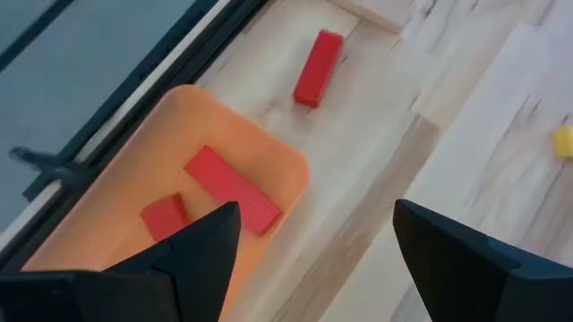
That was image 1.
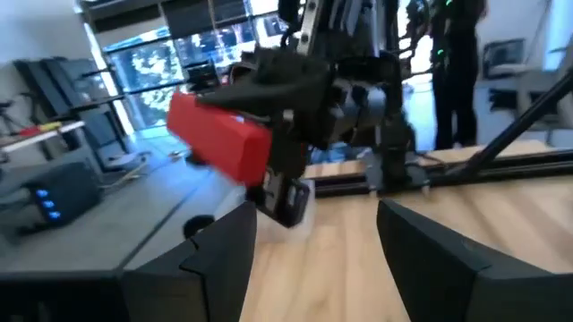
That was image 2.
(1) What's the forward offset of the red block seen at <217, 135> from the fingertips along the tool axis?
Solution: approx. 4.0 cm
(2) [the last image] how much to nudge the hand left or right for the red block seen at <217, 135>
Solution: 4.5 cm left
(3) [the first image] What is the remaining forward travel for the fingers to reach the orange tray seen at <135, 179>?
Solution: approx. 12.1 cm
